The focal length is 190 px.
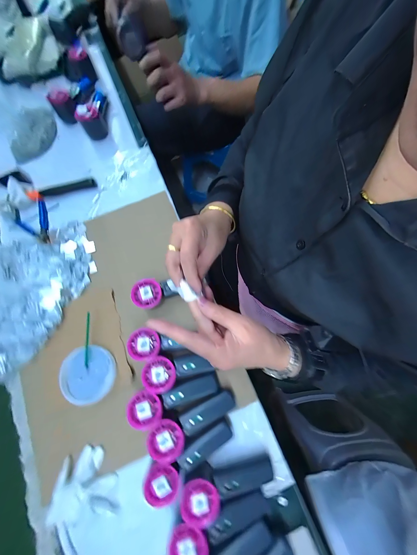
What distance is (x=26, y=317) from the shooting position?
37.5cm

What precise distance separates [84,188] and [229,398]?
0.59 meters

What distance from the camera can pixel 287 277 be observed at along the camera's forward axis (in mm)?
249

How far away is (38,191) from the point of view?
18.16 inches

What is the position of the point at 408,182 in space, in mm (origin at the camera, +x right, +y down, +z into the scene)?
(140, -66, 133)

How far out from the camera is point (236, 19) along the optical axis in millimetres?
465

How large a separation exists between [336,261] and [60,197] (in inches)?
23.63

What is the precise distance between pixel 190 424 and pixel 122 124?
0.75m

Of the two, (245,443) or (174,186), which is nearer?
(245,443)

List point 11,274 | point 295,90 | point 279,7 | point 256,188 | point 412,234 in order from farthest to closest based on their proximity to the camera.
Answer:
point 279,7, point 11,274, point 256,188, point 295,90, point 412,234

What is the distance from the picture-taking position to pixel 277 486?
338mm

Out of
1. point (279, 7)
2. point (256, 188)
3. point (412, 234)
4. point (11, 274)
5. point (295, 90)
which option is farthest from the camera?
point (279, 7)

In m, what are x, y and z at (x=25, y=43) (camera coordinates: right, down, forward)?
(-0.563, -0.721, 0.587)

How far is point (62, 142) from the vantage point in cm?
49.6

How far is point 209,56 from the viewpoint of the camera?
0.59 m

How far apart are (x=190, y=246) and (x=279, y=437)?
1031mm

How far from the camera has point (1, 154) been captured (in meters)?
0.56

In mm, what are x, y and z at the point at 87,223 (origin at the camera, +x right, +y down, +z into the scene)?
(-291, -130, 457)

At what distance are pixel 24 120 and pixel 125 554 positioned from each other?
984 mm

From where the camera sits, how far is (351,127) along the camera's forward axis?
12.9 cm

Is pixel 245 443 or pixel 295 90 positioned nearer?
pixel 295 90

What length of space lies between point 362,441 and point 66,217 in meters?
1.10

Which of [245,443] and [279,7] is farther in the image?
[279,7]
